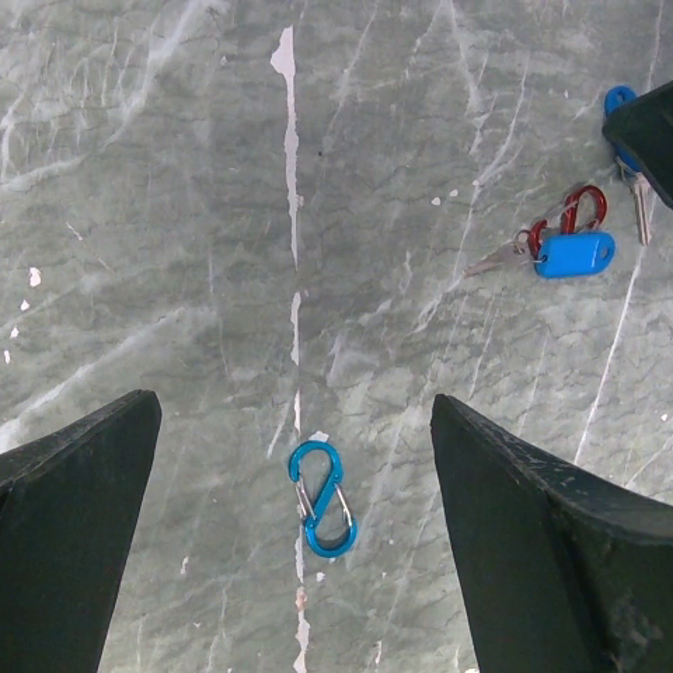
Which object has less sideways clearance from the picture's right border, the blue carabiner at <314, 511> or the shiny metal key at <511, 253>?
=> the shiny metal key
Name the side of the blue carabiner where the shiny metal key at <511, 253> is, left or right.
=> right
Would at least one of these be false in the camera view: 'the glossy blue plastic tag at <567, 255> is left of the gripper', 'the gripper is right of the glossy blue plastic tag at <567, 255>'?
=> yes
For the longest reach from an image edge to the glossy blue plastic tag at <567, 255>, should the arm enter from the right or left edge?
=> left
